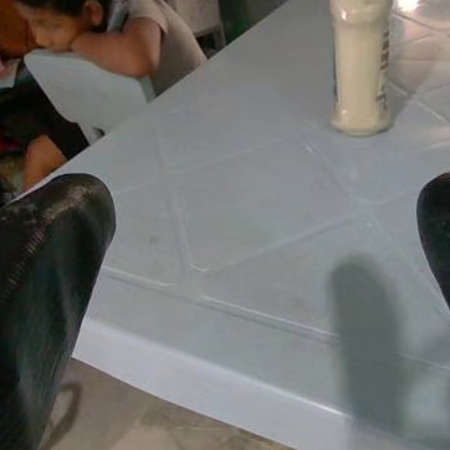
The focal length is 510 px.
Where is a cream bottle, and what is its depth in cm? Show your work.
Location: (362, 30)
Endpoints: (333, 30), (388, 30)
Size in pixels = 388 - 333 = 55 px
Real size ≈ 3.5 cm
Distance from the camera = focal length × real size / size in pixels = 510 × 3.5 / 55 = 32.5 cm
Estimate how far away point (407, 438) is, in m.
0.18
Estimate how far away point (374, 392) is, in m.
0.20
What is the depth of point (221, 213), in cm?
31.2
